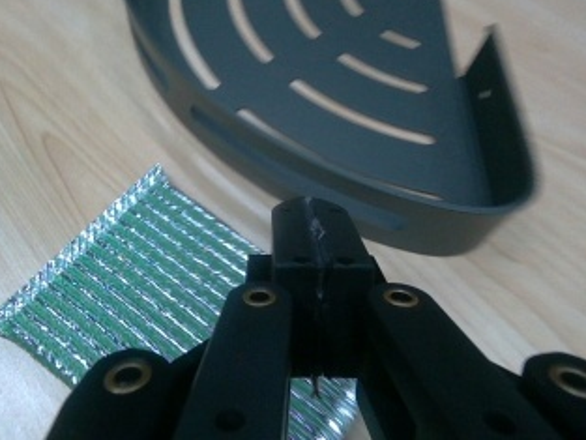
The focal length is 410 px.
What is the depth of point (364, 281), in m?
0.079
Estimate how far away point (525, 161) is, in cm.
17.5
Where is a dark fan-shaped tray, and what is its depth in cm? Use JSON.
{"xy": [306, 79], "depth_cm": 24.3}
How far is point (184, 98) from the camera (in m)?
0.198
